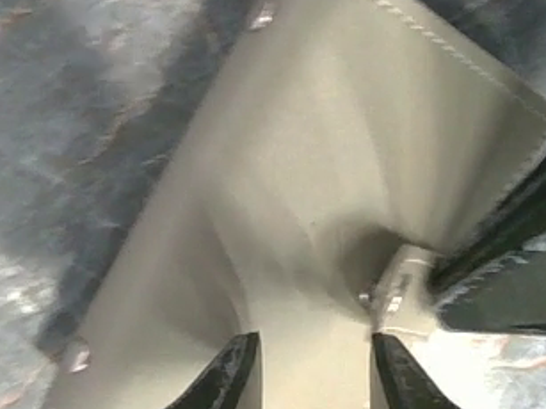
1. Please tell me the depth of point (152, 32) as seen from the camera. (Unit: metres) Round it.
Somewhere near 0.14 m.
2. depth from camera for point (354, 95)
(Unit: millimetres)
Its depth is about 143 mm.
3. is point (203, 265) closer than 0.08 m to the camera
no
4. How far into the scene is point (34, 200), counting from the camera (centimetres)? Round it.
I'd say 15 cm.
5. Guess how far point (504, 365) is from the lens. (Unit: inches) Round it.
Point (504, 365) sits about 8 in away.
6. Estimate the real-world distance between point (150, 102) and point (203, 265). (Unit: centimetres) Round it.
That's roughly 3 cm.
